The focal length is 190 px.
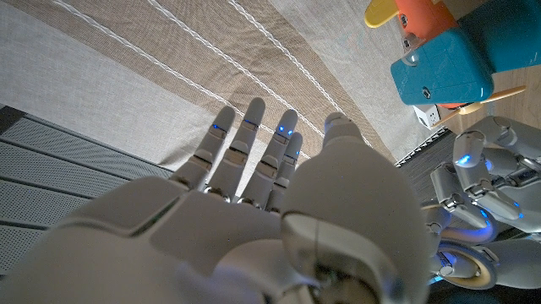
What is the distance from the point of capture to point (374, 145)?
0.890 meters

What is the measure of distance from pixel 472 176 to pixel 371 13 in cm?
31.1

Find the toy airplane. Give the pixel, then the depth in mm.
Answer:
[447,58], 266 mm

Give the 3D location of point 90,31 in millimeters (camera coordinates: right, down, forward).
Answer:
(-405, -260, 417)

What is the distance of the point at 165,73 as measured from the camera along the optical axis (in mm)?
500

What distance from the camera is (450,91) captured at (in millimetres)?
289

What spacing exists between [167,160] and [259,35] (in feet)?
1.611

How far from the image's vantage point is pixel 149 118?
564mm

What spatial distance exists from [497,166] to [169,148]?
0.730 m

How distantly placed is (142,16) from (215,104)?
0.788ft

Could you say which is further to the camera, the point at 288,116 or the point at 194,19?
the point at 194,19

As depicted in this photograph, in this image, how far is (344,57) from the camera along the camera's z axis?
0.588 m

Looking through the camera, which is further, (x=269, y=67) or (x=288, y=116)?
(x=269, y=67)

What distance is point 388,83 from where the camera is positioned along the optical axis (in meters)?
0.695

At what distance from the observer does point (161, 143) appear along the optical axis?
62.3 cm

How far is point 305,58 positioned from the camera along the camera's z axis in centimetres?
55.8

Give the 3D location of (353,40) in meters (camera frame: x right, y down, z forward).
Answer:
(0.239, -0.329, 0.562)

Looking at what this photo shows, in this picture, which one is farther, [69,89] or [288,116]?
[69,89]
